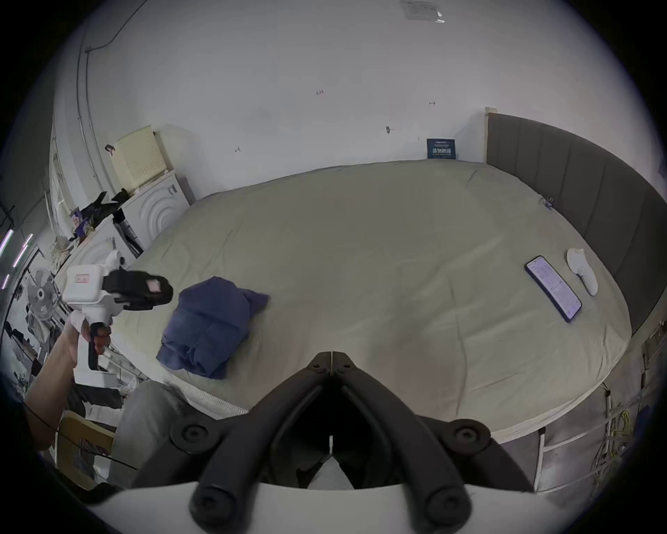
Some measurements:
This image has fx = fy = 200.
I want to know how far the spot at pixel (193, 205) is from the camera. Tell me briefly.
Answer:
The depth of the spot at pixel (193, 205) is 1.181 m.
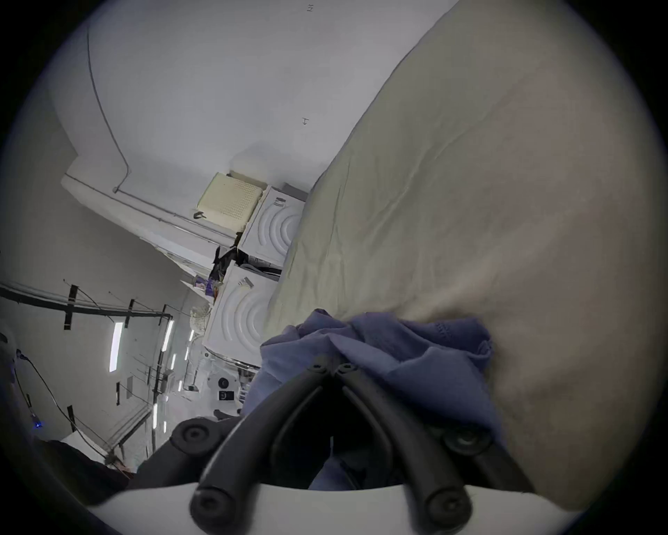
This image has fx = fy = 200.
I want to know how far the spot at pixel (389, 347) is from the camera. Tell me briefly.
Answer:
The depth of the spot at pixel (389, 347) is 0.100 m.
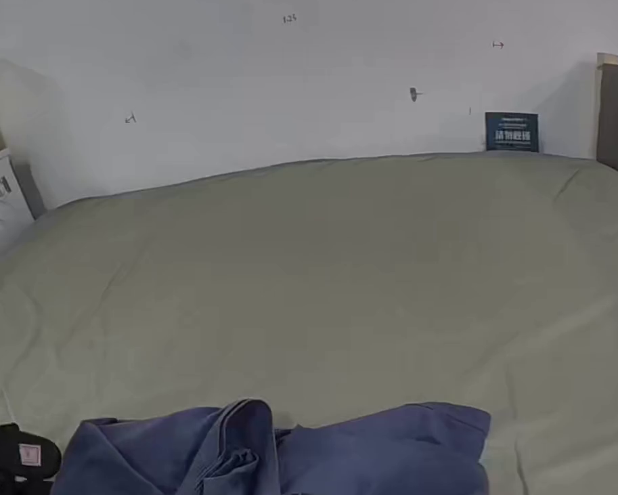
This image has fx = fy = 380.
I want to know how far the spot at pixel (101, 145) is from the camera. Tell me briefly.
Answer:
The depth of the spot at pixel (101, 145) is 1.366 m.
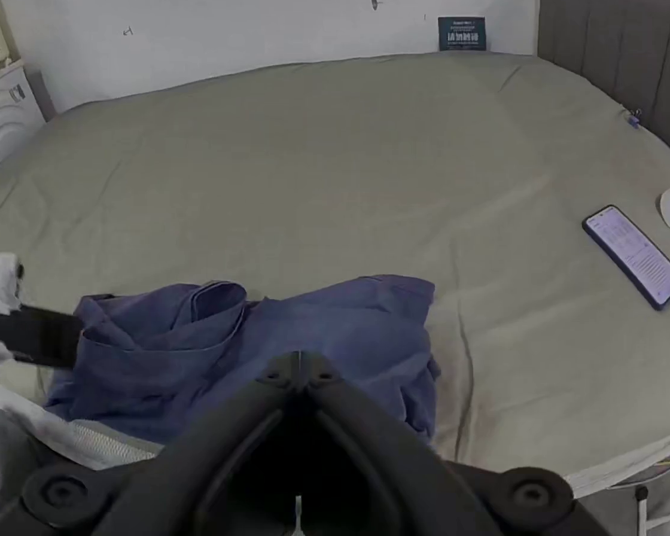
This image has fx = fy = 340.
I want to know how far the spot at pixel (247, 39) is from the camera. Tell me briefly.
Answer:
The depth of the spot at pixel (247, 39) is 0.995 m.
